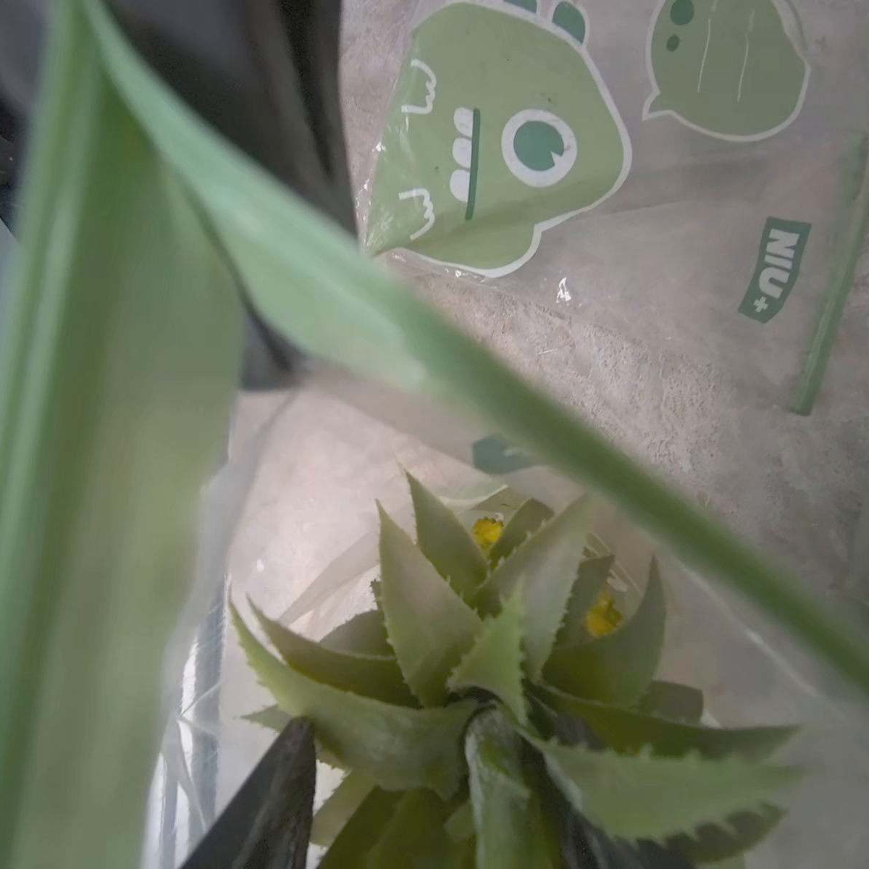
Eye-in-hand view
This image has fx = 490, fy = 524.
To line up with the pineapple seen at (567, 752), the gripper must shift right.
